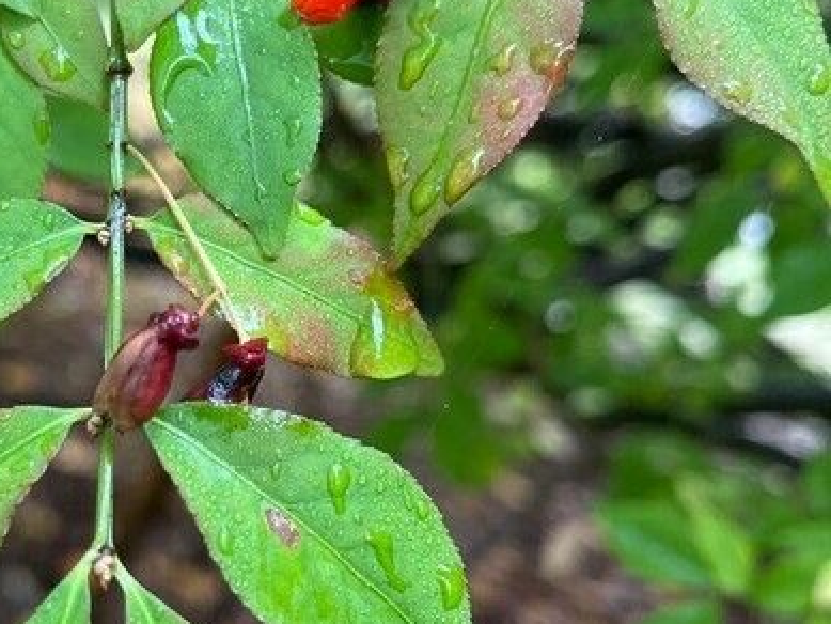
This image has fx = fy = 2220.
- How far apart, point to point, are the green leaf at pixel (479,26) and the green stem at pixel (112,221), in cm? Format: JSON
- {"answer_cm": 3.3}
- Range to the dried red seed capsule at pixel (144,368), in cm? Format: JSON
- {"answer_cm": 16.6}
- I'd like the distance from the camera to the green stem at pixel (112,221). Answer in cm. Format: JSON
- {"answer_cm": 17.6}
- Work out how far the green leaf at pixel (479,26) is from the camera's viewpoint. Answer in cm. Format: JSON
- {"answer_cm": 16.3}
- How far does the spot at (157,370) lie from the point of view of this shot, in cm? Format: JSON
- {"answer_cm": 16.6}
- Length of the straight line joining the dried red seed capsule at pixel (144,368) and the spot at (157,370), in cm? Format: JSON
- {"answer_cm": 0.1}
